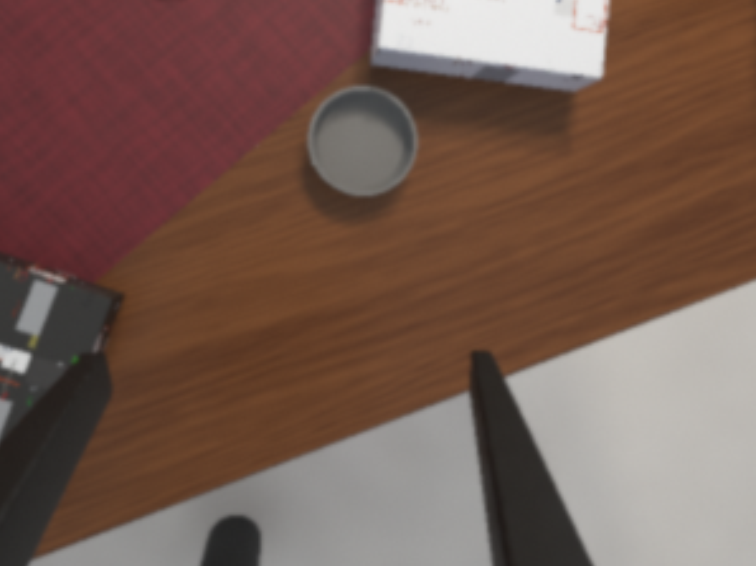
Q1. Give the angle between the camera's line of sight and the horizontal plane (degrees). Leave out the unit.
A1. 82

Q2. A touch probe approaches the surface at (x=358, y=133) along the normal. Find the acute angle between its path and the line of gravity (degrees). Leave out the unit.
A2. 0

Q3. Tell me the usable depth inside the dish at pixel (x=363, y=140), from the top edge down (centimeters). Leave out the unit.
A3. 1.2

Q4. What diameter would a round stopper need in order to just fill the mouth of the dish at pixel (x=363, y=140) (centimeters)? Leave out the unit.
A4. 4.8

